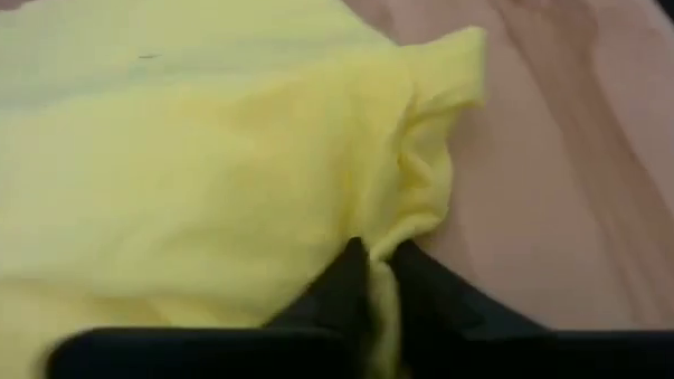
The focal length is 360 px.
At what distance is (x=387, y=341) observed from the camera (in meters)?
0.086

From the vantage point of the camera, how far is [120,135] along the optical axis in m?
0.127

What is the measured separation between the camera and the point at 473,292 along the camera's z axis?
0.070m

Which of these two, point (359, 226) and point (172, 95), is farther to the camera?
point (172, 95)

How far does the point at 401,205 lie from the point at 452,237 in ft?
0.053

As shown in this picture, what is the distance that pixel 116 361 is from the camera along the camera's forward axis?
35mm

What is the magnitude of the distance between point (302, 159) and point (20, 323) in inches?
3.73

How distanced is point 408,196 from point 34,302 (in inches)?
4.49

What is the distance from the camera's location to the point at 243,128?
0.387ft

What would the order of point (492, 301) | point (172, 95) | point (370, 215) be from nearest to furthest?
point (492, 301), point (370, 215), point (172, 95)

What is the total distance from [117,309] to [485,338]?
9.9cm

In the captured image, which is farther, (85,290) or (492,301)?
(85,290)

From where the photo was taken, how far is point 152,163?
0.121m

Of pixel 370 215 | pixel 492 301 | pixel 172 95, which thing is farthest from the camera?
pixel 172 95

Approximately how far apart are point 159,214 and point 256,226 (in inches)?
1.27

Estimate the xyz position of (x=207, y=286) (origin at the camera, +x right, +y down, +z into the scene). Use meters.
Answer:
(-0.036, 0.027, 0.102)

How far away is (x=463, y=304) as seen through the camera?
0.214ft

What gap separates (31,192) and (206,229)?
0.066 metres

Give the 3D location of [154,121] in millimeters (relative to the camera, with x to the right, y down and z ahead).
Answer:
(-62, -23, 126)

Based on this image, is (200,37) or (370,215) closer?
(370,215)

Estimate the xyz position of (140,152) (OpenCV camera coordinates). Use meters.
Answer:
(-0.066, -0.012, 0.123)

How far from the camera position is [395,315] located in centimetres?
8.7

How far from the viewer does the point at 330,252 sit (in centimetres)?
10.2
